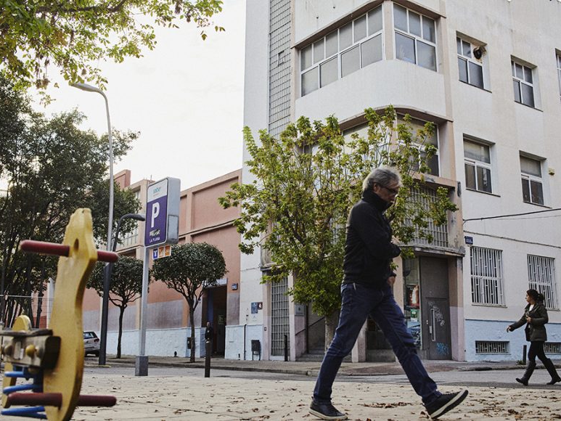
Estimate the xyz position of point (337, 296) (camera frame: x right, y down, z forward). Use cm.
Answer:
(150, 225, 1627)

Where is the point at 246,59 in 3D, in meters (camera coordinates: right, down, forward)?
(-1.54, -6.85, 28.05)

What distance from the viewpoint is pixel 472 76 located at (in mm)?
23410

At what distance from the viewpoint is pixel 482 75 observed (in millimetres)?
23838

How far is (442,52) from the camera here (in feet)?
73.5

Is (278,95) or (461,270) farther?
(278,95)

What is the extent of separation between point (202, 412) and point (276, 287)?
19177mm

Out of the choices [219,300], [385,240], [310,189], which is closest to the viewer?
[385,240]

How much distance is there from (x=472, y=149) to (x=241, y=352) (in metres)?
12.3

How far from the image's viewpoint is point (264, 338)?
24.3 metres

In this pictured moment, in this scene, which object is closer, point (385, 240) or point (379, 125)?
point (385, 240)

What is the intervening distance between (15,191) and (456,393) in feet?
72.9

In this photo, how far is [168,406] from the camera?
5762mm

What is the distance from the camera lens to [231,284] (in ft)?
91.0

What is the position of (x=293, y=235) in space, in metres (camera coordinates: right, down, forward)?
(0.36, 0.69, 17.05)

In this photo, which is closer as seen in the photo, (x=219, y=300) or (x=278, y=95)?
(x=278, y=95)

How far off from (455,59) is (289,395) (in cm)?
1816

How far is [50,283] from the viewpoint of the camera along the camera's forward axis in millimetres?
36538

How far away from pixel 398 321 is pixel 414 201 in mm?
15348

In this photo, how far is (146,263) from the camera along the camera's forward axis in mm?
13164

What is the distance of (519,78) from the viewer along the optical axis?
2539 centimetres

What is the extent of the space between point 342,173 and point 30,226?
42.0ft

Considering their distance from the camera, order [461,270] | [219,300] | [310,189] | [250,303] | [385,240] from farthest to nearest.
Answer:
[219,300] > [250,303] > [461,270] > [310,189] > [385,240]
